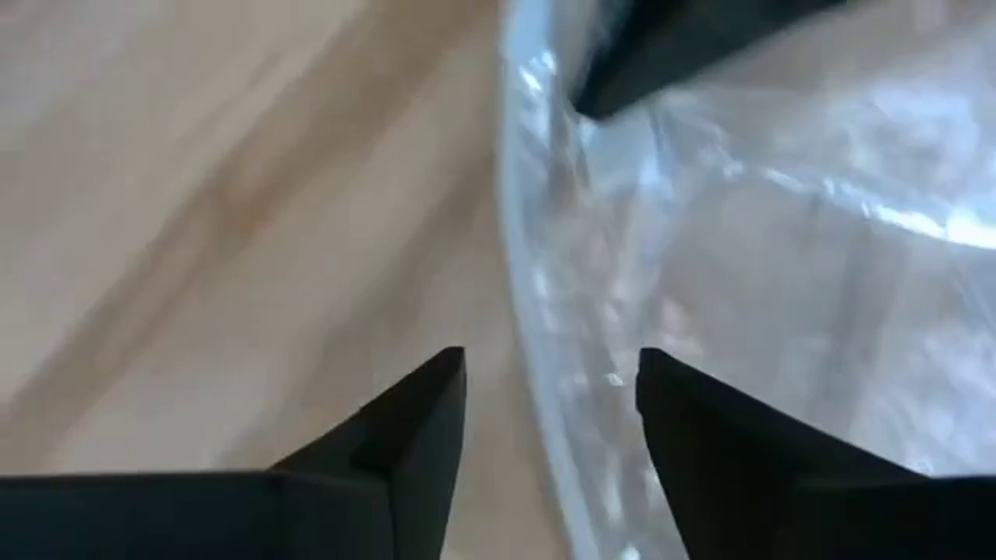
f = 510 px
- Could you tell me the side and height adjustment to line the gripper up with the plastic bag located at column 747, row 280 in inches? Round it.
- 2 inches right / 0 inches up
- Let me know the depth of the plastic bag located at column 747, row 280. (Unit: inches) Round it.
- 6 inches
